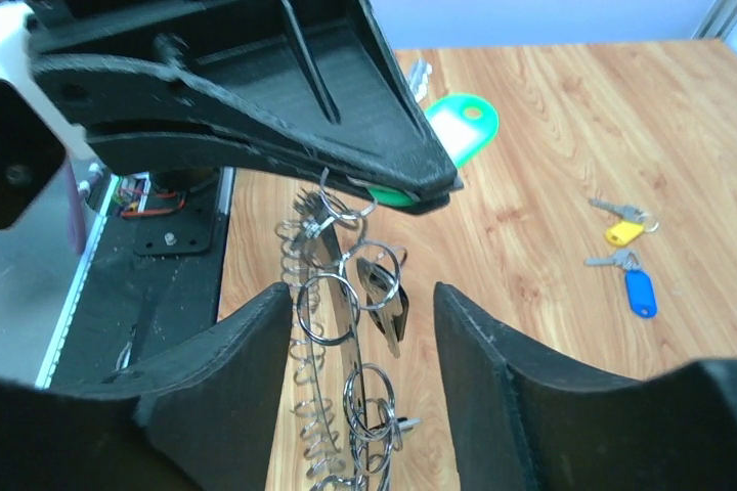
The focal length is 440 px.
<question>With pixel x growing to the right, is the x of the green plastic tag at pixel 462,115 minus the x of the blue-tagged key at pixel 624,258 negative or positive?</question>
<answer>negative</answer>
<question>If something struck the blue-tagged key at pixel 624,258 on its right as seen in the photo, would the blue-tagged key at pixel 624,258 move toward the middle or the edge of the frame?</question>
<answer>the middle</answer>
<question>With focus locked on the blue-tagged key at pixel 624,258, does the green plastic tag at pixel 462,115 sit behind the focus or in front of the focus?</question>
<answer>in front of the focus</answer>
